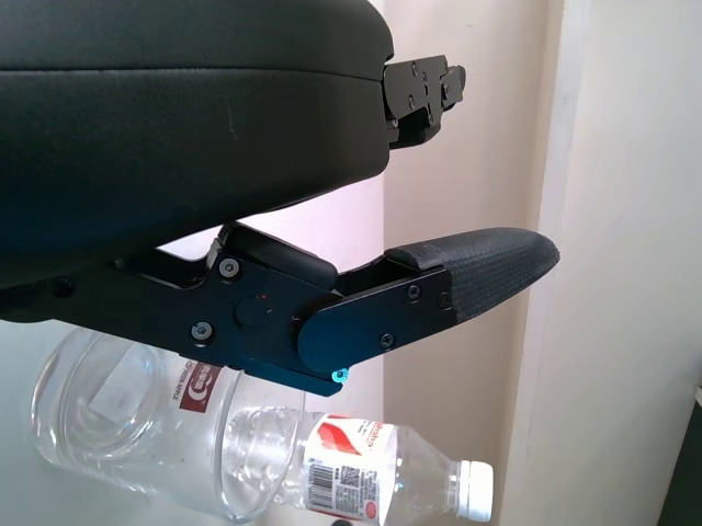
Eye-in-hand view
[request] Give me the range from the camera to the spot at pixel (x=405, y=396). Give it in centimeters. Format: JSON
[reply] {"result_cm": 71.3}
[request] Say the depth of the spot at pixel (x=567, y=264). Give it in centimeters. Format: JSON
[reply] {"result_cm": 58.7}
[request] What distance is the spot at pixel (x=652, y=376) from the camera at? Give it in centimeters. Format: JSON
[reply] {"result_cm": 61.3}
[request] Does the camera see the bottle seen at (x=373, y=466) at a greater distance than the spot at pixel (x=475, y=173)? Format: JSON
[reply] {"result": false}
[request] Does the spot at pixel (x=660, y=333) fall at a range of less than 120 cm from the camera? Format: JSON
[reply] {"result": true}
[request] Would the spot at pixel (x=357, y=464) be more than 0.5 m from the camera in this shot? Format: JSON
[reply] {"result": false}
